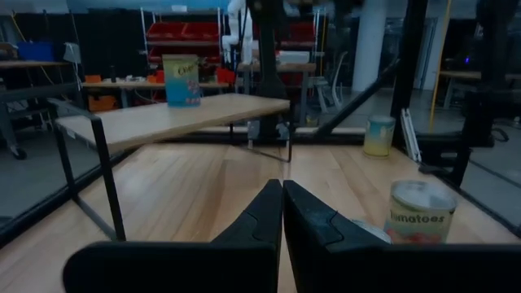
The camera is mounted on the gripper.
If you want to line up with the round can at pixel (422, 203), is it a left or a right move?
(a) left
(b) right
(b)
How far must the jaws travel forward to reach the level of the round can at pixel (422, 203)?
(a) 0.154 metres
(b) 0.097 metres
(a)
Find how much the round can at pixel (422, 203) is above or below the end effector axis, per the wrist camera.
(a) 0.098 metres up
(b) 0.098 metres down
(b)
